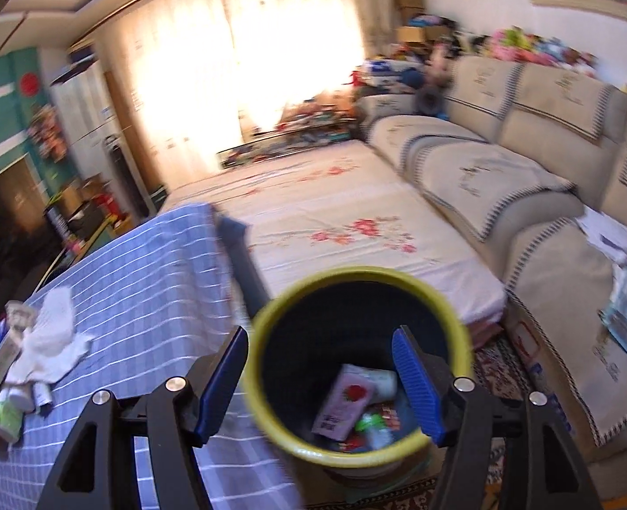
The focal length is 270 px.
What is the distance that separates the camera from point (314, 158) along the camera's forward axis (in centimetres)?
207.3

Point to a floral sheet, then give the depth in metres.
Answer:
(322,213), 1.384 metres

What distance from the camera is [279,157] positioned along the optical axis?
7.521 feet

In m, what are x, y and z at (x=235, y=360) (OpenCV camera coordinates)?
(-0.031, 0.041, 0.097)

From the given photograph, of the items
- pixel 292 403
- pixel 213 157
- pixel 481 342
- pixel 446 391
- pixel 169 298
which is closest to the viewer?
pixel 446 391

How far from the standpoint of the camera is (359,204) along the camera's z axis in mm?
1383

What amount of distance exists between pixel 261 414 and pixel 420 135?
1505 mm

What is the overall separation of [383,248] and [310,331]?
799mm

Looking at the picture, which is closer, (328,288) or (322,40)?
(328,288)

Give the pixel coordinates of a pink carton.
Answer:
(344, 401)

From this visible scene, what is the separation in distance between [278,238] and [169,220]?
0.871 m

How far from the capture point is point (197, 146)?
243.4 cm

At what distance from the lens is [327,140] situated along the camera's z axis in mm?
2268

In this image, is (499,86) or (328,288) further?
(499,86)

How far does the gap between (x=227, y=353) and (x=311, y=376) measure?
323 millimetres

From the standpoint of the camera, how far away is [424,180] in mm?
1183

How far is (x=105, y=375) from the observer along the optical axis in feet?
0.687

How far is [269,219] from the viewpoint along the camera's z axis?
4.736ft

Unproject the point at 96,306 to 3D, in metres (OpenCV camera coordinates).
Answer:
(-0.325, 0.073, 0.304)
